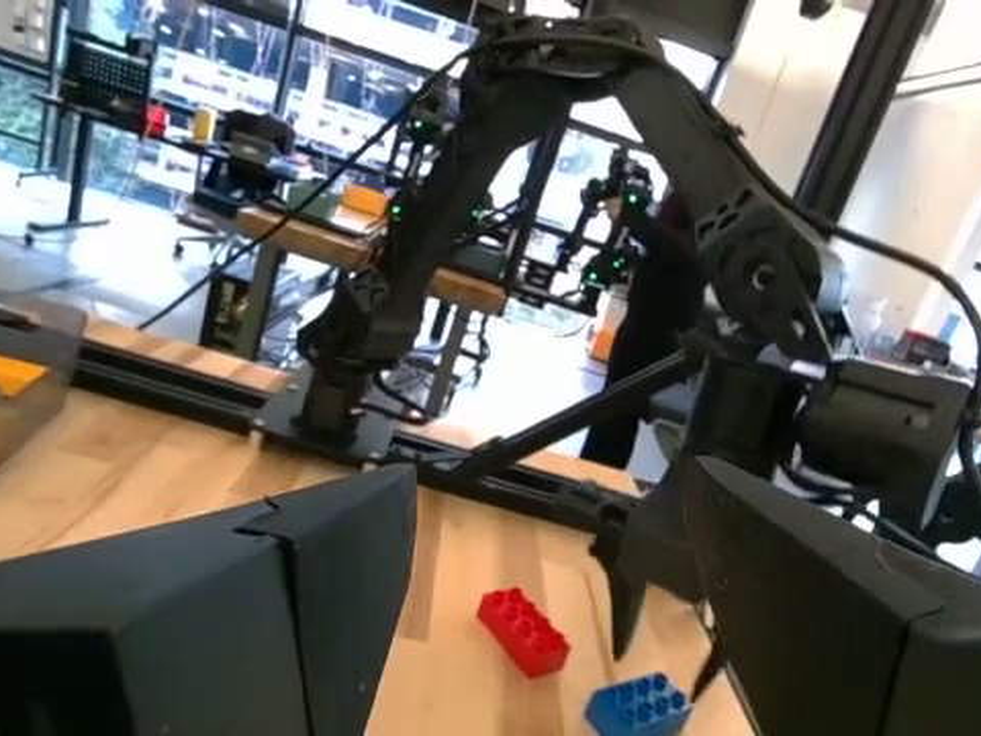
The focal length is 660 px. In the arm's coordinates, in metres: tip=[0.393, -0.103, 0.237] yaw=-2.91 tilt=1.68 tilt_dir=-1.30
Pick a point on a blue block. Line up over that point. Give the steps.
Blue block: pixel (638, 706)
Going straight down, the gripper lands: below the image
Gap right in the image ≈ 0.151 m
Gap up in the image ≈ 0.235 m
Image right, in the arm's axes = (cos(yaw), sin(yaw)) = (cos(-2.91), sin(-2.91)) = (-0.973, -0.230)
Image up, in the arm's axes = (-sin(yaw), cos(yaw)) = (0.230, -0.973)
Move = gap right · image right + gap up · image up = 0.151 · (-0.973, -0.230) + 0.235 · (0.230, -0.973) = (-0.093, -0.263) m
Goal = tip + move = (0.393, -0.103) + (-0.093, -0.263) = (0.300, -0.366) m
Length of the move = √((-0.093)² + (-0.263)²) = 0.279 m
Lined up to begin with (within 0.02 m)? 0.279 ≥ 0.02, so no
